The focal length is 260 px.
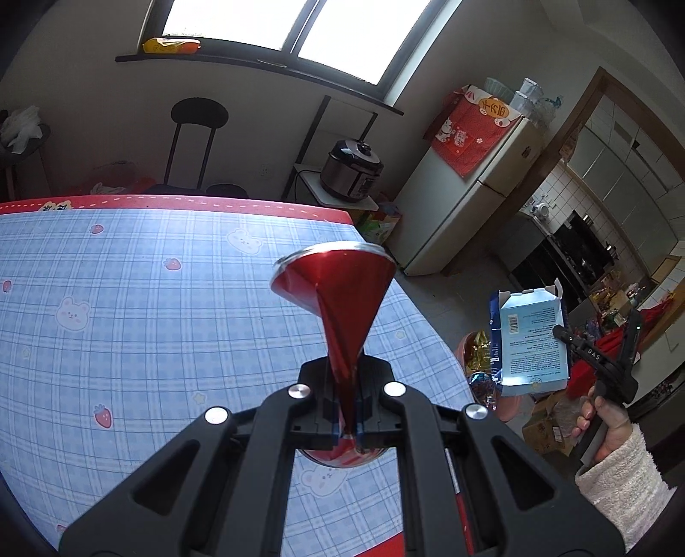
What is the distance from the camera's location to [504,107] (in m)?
1.076

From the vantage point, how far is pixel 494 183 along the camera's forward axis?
1.358 meters

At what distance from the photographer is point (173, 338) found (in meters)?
0.283

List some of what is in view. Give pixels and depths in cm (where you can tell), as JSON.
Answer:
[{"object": "reddish bin", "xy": [471, 343], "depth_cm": 60.1}, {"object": "fluffy white sleeve", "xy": [625, 476]}, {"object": "crushed red can", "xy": [343, 300], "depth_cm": 8.8}, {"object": "table", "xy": [129, 321], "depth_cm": 26.0}, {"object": "blue carton", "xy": [531, 343], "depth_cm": 32.5}]

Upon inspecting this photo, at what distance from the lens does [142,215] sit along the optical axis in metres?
0.368

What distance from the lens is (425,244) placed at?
66.23 inches

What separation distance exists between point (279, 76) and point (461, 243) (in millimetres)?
1631

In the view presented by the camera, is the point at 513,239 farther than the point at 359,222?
Yes

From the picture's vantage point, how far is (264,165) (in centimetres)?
131.6

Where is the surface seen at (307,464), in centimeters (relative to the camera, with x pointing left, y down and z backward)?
(4.3, 22.7, -25.6)

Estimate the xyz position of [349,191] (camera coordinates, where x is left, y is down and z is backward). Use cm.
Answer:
(-3.3, -41.0, -124.5)

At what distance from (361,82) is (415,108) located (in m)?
0.383

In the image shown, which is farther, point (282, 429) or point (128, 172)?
point (128, 172)

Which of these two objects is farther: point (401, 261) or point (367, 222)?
point (401, 261)

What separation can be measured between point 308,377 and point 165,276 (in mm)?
351

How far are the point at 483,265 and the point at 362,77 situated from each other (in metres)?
2.366

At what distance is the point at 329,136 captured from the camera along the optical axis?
1.346 metres

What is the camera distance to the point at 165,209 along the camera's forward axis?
0.404 metres
